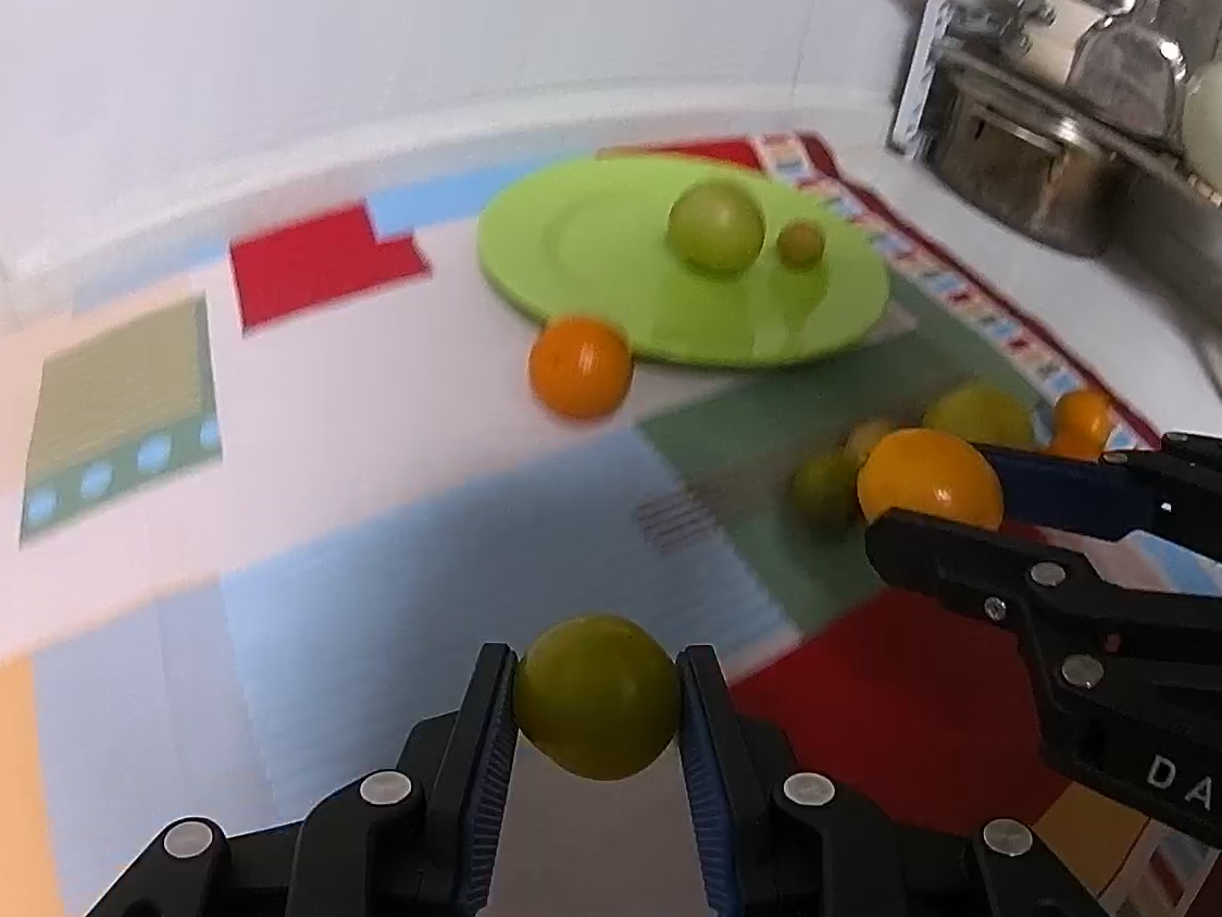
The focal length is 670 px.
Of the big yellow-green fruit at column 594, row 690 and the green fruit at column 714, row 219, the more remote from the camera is the green fruit.
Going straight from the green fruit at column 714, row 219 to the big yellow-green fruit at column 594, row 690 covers 11 inches.
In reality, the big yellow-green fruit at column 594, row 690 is 1 inch wide.
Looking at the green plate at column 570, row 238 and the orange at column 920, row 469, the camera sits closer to the orange.
